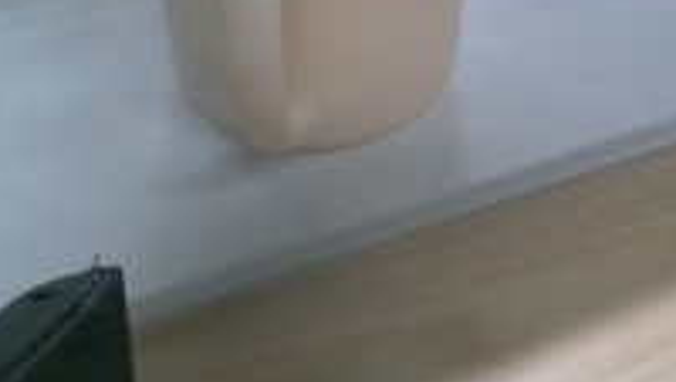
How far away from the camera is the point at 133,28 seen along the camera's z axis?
24.7 cm

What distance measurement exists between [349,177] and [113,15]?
10.5cm

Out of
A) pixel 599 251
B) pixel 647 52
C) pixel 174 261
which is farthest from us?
pixel 647 52

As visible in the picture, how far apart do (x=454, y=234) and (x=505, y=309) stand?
2.8 cm

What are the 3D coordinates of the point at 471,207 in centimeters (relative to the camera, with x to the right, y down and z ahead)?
(3.9, 0.5, 21.4)

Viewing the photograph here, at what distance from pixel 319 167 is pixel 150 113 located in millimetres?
54

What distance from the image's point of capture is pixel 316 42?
17.6cm

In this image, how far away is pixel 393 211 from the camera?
0.199 m

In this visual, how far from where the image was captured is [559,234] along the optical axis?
21.4cm

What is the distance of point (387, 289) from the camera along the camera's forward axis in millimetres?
201

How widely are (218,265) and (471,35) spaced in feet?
0.391

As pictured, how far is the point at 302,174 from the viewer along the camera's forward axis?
208 millimetres

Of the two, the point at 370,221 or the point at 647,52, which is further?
the point at 647,52

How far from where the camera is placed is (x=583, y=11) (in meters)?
0.257

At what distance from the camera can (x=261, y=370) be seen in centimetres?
18.5

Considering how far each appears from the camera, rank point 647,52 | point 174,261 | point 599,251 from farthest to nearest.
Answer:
point 647,52
point 599,251
point 174,261

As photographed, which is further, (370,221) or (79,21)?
(79,21)

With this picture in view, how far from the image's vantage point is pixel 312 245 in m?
0.195

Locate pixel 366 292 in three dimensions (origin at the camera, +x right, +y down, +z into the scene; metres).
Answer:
(0.008, 0.028, 0.201)

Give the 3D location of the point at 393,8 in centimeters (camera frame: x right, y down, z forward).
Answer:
(1.4, -4.3, 17.7)

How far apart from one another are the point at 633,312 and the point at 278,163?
107 mm

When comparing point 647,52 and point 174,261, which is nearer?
point 174,261

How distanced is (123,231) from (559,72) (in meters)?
0.142
